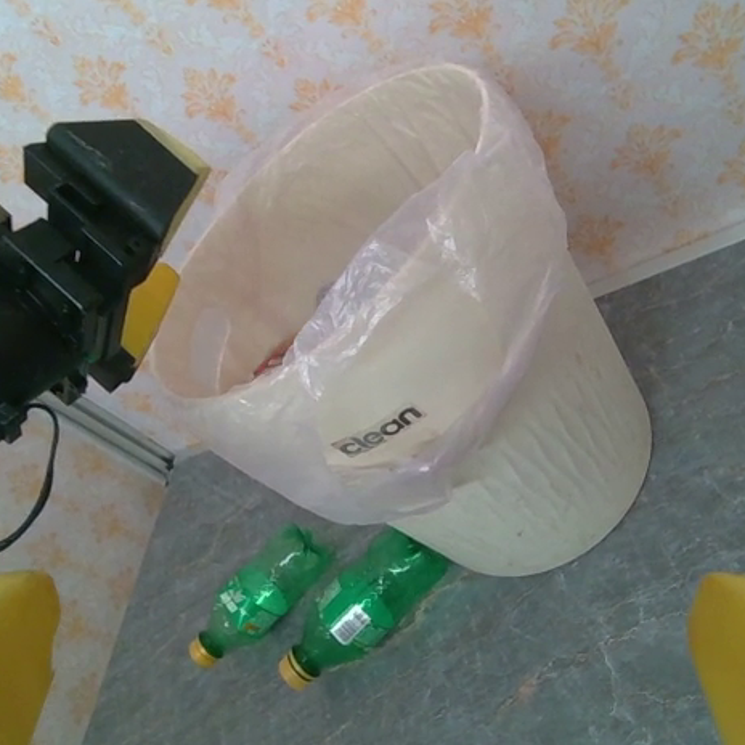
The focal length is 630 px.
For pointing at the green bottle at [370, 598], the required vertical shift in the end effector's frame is down.
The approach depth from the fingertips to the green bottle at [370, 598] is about 0.302 metres.
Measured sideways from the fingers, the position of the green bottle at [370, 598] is 0.004 metres to the left.
